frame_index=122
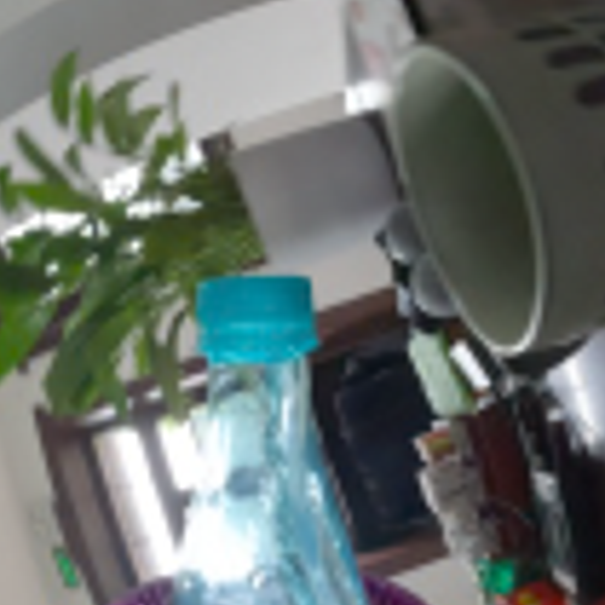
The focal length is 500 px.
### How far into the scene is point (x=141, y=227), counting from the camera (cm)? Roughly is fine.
58 cm

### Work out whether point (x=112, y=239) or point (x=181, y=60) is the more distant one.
point (x=181, y=60)

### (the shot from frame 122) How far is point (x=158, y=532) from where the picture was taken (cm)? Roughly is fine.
353 cm

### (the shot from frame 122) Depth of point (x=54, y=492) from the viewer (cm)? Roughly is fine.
324 cm

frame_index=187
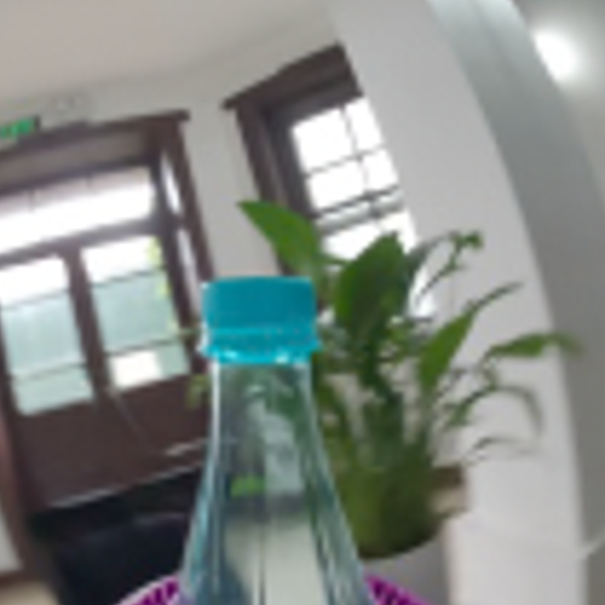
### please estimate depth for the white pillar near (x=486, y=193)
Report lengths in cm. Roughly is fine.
113 cm

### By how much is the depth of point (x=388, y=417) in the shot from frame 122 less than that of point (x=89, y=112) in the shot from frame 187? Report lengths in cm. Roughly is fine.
236 cm

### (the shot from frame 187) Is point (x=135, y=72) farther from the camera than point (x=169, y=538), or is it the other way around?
point (x=135, y=72)

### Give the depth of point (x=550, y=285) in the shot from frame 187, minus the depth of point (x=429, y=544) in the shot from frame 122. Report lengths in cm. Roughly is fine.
-208 cm

